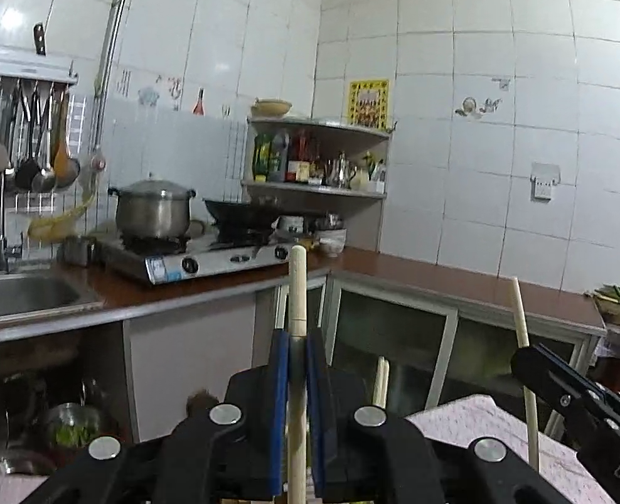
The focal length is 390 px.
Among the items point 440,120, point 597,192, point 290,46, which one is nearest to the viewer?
point 597,192

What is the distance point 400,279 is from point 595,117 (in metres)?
1.224

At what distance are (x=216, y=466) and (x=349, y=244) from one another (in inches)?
83.73

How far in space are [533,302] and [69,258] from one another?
1678 mm

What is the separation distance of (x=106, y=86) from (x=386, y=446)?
149.4 cm

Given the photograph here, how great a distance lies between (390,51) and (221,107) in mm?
987

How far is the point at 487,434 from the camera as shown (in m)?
0.493

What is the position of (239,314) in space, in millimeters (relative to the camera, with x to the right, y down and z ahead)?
(-238, 210, 1287)

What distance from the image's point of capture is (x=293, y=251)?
149mm

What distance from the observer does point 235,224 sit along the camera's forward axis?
144.1 centimetres

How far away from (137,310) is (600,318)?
1.485 metres

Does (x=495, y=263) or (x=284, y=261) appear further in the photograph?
(x=495, y=263)

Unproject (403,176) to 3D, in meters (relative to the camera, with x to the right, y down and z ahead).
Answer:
(0.490, -0.394, 1.959)

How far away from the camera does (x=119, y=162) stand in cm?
132.6

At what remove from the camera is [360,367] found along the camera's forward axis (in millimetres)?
1576

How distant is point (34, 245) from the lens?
1.065m

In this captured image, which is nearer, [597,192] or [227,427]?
[227,427]

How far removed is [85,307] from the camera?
787 millimetres

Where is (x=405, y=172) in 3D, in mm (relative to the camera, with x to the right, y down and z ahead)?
(498, -412, 1947)

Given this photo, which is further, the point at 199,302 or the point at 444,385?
the point at 444,385

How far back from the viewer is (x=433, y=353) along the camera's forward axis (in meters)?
1.371

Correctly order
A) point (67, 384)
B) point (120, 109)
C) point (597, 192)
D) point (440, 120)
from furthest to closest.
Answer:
point (440, 120) → point (597, 192) → point (120, 109) → point (67, 384)

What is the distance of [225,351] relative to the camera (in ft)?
4.155
